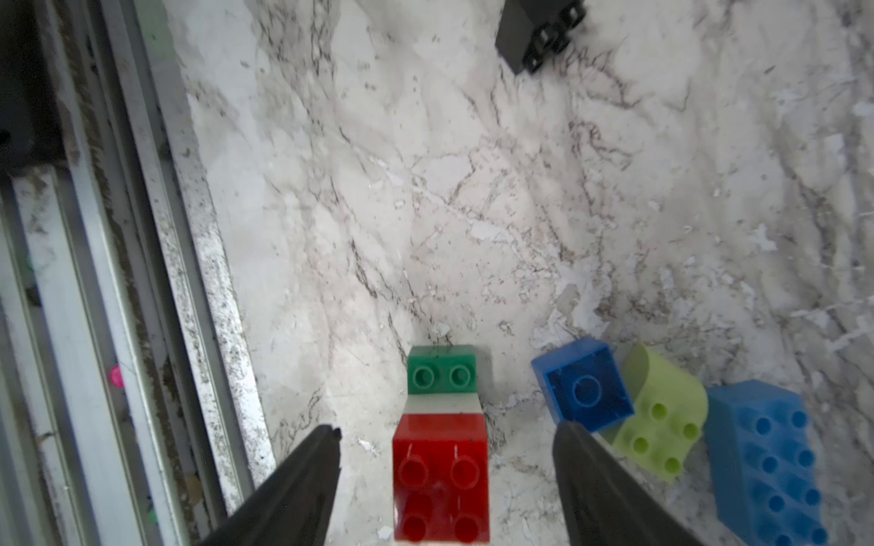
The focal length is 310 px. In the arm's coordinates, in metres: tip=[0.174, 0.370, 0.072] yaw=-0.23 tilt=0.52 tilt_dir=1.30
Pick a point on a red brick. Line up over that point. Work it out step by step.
Red brick: pixel (440, 476)
Where the gripper would land: (440, 439)
Error right in the image ≈ 0.000 m
Error up in the image ≈ -0.010 m
Image right, in the arm's axes = (cos(yaw), sin(yaw)) = (cos(-0.23), sin(-0.23)) = (0.974, -0.228)
Image up, in the arm's axes = (-sin(yaw), cos(yaw)) = (0.228, 0.974)
Move = error right × image right + error up × image up = 0.000 × (0.974, -0.228) + (-0.010) × (0.228, 0.974) = (-0.002, -0.010) m
Goal = tip + move = (0.174, 0.370) + (-0.002, -0.010) = (0.172, 0.360) m
Distance to move = √((-0.002)² + (-0.010)²) = 0.010 m
Already lined up (within 0.02 m)? 0.010 < 0.02, so yes
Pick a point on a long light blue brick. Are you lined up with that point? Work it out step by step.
Long light blue brick: pixel (765, 462)
Where the gripper would land: (440, 439)
Error right in the image ≈ 0.148 m
Error up in the image ≈ -0.026 m
Image right, in the arm's axes = (cos(yaw), sin(yaw)) = (cos(-0.23), sin(-0.23)) = (0.974, -0.228)
Image up, in the arm's axes = (-sin(yaw), cos(yaw)) = (0.228, 0.974)
Move = error right × image right + error up × image up = 0.148 × (0.974, -0.228) + (-0.026) × (0.228, 0.974) = (0.138, -0.059) m
Goal = tip + move = (0.174, 0.370) + (0.138, -0.059) = (0.312, 0.311) m
Distance to move = √(0.138² + (-0.059)²) = 0.150 m
Lined up (within 0.02 m)? 0.150 ≥ 0.02, so no
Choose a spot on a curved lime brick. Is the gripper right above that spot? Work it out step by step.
Curved lime brick: pixel (663, 415)
Where the gripper would land: (440, 439)
Error right in the image ≈ 0.100 m
Error up in the image ≈ -0.005 m, after correcting for the viewing angle (in raw pixels, the point is above the landing spot)
Image right, in the arm's axes = (cos(yaw), sin(yaw)) = (cos(-0.23), sin(-0.23)) = (0.974, -0.228)
Image up, in the arm's axes = (-sin(yaw), cos(yaw)) = (0.228, 0.974)
Move = error right × image right + error up × image up = 0.100 × (0.974, -0.228) + (-0.005) × (0.228, 0.974) = (0.096, -0.028) m
Goal = tip + move = (0.174, 0.370) + (0.096, -0.028) = (0.270, 0.342) m
Distance to move = √(0.096² + (-0.028)²) = 0.100 m
Lined up (within 0.02 m)? 0.100 ≥ 0.02, so no
